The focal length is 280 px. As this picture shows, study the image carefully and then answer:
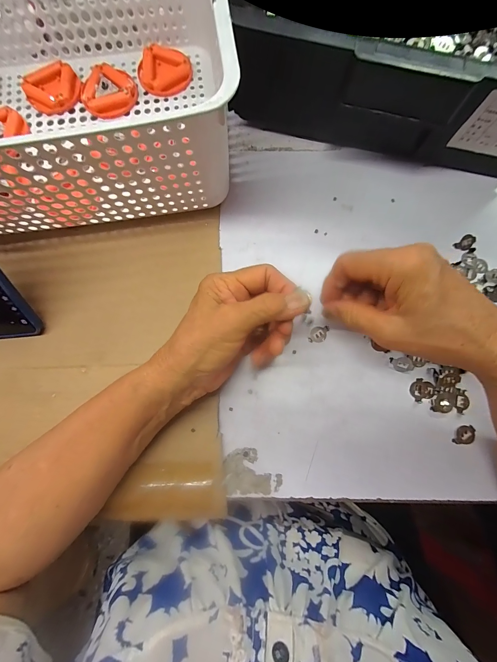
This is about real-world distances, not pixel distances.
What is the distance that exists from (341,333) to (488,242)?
188 mm

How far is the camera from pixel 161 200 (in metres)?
0.276

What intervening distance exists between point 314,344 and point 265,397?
2.82 inches

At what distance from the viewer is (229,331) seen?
19.4 centimetres

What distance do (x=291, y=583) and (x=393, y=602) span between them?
82 mm

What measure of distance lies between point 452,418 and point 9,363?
0.435 meters

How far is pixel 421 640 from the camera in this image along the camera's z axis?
0.668 feet

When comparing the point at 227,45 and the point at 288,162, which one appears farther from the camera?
the point at 288,162

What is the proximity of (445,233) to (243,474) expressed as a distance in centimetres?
32.4

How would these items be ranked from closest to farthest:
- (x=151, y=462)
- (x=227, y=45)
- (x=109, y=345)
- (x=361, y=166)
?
(x=227, y=45), (x=151, y=462), (x=109, y=345), (x=361, y=166)

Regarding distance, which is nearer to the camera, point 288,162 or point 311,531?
point 311,531

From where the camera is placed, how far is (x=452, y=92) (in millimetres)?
225

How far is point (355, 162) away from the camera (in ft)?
1.045

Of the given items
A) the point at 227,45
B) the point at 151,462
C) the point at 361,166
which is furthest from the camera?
the point at 361,166

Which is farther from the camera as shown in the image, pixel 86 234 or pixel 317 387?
pixel 86 234

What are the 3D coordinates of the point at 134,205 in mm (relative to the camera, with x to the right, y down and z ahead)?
(-113, -126, 279)

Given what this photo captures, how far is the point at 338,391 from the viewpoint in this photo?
0.272 meters

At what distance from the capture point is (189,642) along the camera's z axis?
0.184 meters

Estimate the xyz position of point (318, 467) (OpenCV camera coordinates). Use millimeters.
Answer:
(65, 126, 260)

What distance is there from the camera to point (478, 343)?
175mm

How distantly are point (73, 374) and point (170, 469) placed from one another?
13.4cm

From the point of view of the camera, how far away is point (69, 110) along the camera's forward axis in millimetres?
333

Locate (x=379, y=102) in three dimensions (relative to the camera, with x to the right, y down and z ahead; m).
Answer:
(0.113, -0.197, 0.242)
